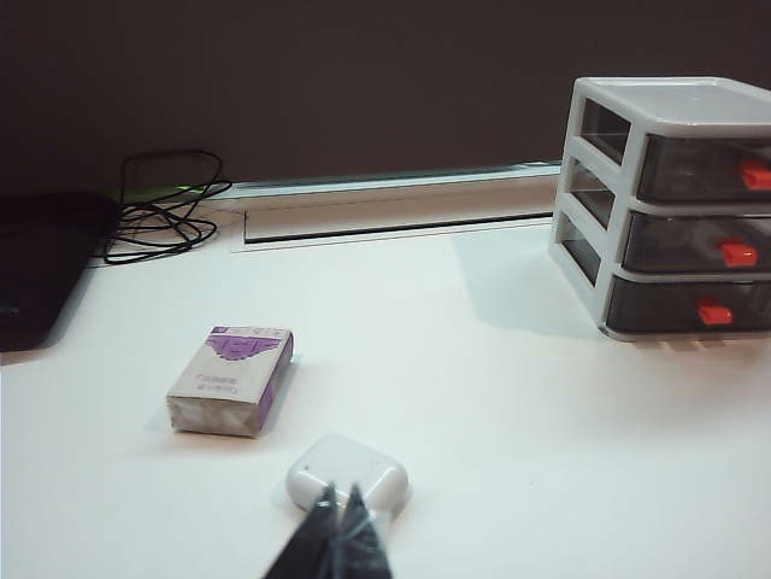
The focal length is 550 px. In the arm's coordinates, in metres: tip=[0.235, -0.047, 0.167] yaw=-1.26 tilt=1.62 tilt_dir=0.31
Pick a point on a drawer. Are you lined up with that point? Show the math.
Drawer: at (727, 306)
Where the gripper would land, going straight down: below the picture
Offset right in the picture ≈ 0.243 m
Offset up in the picture ≈ 0.283 m
Picture right, in the arm's axes = (cos(yaw), sin(yaw)) = (cos(-1.26), sin(-1.26)) = (0.306, -0.952)
Picture up, in the arm's axes = (-sin(yaw), cos(yaw)) = (0.952, 0.306)
Move = offset right · picture right + offset up · picture up = 0.243 · (0.306, -0.952) + 0.283 · (0.952, 0.306) = (0.344, -0.145) m
Goal = tip + move = (0.235, -0.047) + (0.344, -0.145) = (0.579, -0.192) m
Distance to move = √(0.344² + (-0.145)²) = 0.373 m
Lined up (within 0.02 m)? 0.373 ≥ 0.02, so no
